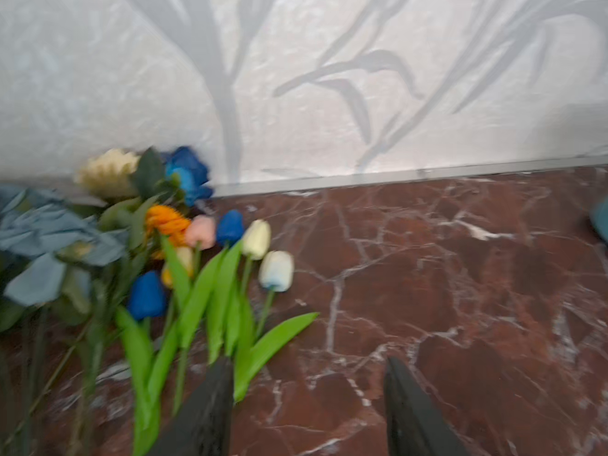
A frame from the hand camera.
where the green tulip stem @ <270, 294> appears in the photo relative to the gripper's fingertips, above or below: above
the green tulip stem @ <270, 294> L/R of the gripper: left
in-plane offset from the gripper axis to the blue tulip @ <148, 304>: left: 0.157 m, down: 0.139 m
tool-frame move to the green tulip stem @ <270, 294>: left: 0.039 m, down: 0.166 m, forward: 0.213 m
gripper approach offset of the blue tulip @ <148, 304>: 0.173 m
